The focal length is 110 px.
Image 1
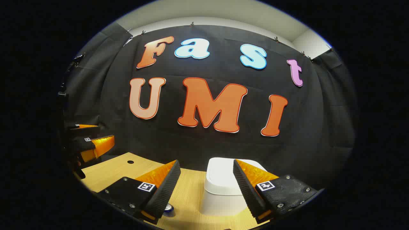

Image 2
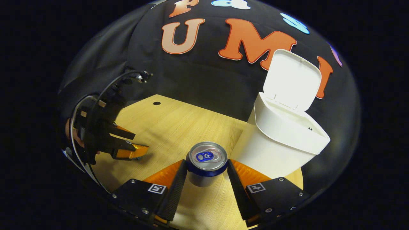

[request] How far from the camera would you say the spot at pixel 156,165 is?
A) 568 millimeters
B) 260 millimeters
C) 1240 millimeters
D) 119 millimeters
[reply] B
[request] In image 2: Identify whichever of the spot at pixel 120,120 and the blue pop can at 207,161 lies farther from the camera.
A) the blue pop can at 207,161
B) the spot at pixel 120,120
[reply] B
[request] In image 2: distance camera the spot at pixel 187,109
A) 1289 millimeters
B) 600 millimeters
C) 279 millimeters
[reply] B
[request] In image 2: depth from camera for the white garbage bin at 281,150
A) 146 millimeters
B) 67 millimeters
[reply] A
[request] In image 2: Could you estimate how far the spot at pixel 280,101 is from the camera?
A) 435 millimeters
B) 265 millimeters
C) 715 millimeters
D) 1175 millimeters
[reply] B
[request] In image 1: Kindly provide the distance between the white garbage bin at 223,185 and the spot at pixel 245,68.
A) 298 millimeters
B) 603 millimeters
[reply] B
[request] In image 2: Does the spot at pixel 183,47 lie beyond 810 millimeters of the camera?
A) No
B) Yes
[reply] A
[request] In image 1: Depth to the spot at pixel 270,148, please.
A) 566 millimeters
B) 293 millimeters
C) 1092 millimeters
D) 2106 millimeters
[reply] A
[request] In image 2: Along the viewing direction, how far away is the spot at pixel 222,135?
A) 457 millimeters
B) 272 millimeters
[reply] A
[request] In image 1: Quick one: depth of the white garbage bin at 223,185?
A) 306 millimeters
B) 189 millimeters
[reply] B
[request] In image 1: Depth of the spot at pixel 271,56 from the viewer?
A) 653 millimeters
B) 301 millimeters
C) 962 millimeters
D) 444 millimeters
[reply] D
